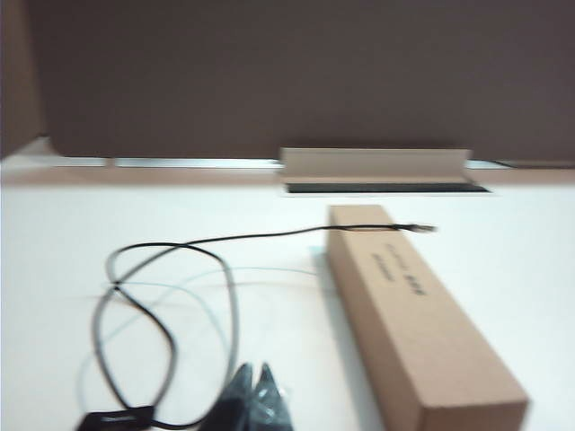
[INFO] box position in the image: (413, 314)
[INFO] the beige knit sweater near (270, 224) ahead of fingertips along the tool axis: not in view
